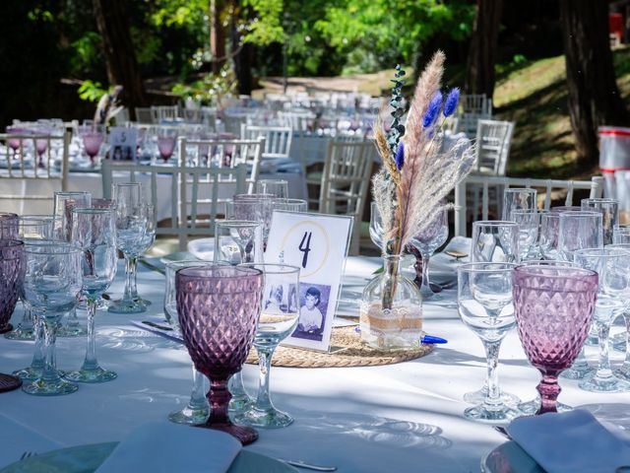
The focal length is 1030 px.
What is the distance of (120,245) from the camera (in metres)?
2.11

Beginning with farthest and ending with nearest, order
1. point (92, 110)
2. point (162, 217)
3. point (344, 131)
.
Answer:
point (92, 110), point (344, 131), point (162, 217)

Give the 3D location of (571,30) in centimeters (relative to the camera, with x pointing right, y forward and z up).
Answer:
(272, 1095, 219)

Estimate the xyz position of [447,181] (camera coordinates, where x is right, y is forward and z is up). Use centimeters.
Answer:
(20, 157, 8)

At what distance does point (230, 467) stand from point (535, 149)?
13.7m

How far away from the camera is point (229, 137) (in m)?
6.11

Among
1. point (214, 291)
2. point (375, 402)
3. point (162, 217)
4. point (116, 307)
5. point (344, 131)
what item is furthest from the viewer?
point (344, 131)

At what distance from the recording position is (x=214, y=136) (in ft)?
20.5

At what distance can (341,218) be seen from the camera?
1682 mm

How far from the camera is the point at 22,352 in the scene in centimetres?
171

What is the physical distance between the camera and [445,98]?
1.73 m

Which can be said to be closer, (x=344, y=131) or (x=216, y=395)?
(x=216, y=395)

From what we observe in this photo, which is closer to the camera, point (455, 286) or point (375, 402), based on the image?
point (375, 402)

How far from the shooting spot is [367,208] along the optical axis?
348 inches

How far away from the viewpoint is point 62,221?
1.88 m

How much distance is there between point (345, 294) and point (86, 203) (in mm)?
579

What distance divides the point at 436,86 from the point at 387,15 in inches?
893

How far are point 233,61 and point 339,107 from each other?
8820 millimetres

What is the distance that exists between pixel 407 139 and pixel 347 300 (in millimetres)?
682

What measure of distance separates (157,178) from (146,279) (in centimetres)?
274

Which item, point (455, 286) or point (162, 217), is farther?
point (162, 217)

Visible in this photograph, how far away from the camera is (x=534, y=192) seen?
225 cm

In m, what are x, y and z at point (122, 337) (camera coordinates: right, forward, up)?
(-0.34, 1.82, -0.18)
